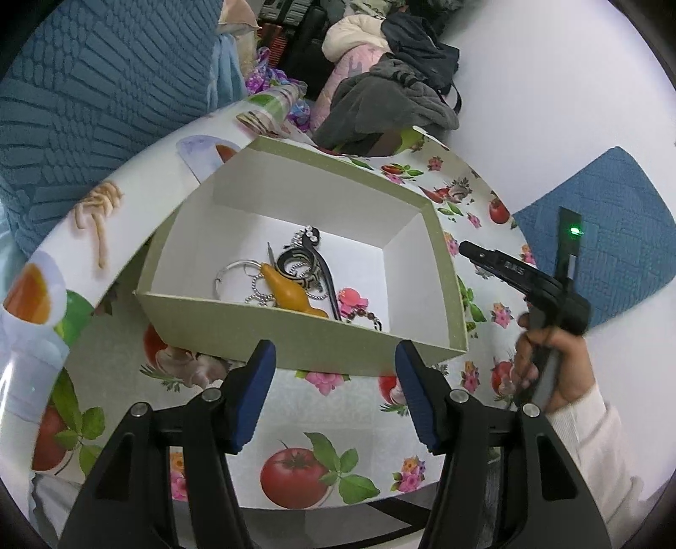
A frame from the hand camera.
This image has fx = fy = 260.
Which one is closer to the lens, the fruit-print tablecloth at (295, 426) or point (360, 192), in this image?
It's the fruit-print tablecloth at (295, 426).
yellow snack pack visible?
no
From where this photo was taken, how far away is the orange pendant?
The camera is 9.6 inches from the orange pendant.
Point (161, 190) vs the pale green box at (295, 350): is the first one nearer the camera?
yes
